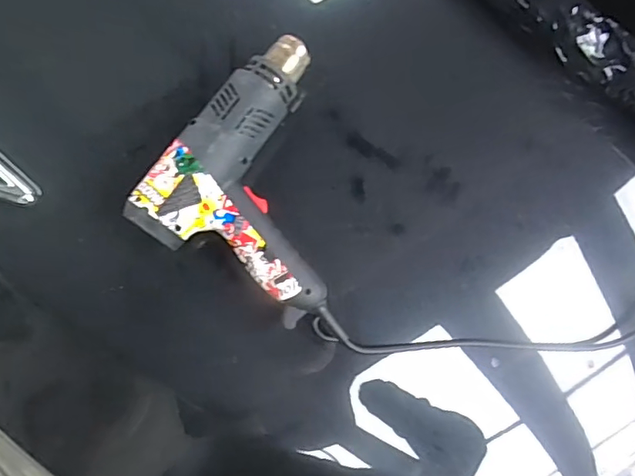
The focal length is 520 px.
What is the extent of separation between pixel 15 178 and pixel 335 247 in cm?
30.3

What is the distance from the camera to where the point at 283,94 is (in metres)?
0.47

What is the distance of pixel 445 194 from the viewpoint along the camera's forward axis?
0.51 meters

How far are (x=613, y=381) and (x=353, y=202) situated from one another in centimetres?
104.5

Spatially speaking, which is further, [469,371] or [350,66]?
[469,371]

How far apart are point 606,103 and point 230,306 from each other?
42.8cm

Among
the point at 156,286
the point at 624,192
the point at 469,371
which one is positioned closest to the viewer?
the point at 156,286

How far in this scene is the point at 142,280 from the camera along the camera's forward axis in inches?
18.98

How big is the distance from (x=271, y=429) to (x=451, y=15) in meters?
0.44

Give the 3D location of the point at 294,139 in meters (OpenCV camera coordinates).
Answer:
(-0.022, -0.096, 0.505)

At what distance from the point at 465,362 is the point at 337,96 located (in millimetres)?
1098

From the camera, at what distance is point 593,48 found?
50.1 cm

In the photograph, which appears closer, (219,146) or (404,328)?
(219,146)

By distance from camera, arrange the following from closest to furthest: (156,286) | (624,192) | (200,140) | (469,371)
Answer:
(200,140) → (156,286) → (624,192) → (469,371)

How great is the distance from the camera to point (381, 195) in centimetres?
50.4

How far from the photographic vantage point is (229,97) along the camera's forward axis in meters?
0.45

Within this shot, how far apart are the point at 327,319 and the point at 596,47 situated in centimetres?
36.3

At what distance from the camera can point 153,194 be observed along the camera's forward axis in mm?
429

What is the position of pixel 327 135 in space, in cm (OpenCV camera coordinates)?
(1.0, -10.1, 51.1)

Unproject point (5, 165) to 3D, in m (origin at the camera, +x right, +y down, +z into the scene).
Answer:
(-0.289, -0.068, 0.482)

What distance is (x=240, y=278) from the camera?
494 millimetres

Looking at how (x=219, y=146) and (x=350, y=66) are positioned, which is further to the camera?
(x=350, y=66)

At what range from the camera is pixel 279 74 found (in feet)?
1.52
